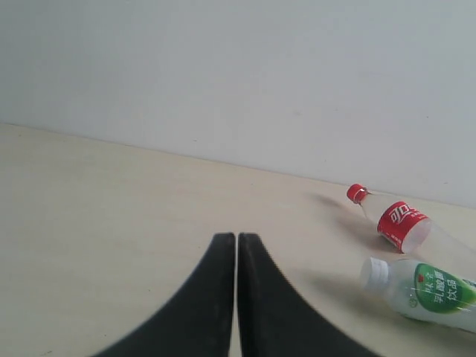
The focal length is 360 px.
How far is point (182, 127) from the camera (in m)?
0.67
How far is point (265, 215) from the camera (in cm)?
56.3
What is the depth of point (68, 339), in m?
0.32
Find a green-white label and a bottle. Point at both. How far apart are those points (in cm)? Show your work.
Green-white label: at (443, 293), depth ≈ 37.6 cm
Bottle: at (417, 289), depth ≈ 38.0 cm
Difference across the image ≈ 2.5 cm
Depth difference = 38.0 - 37.6 = 0.4 cm
Distance = sqrt(difference across the image^2 + depth difference^2) = sqrt(2.5^2 + 0.4^2) = 2.5 cm
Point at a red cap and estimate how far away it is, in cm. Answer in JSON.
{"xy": [358, 193], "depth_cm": 61.5}
